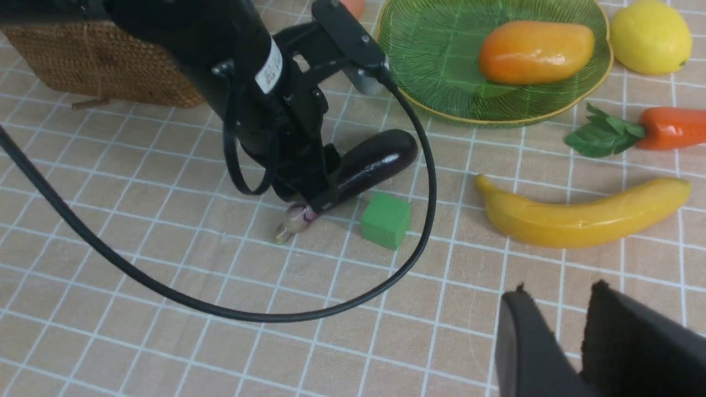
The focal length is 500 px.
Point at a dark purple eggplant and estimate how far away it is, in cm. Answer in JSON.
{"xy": [374, 160], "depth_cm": 47.3}
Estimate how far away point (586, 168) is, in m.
0.489
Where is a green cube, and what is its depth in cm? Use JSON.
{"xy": [386, 220], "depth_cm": 43.6}
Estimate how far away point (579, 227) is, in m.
0.420
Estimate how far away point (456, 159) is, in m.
0.508
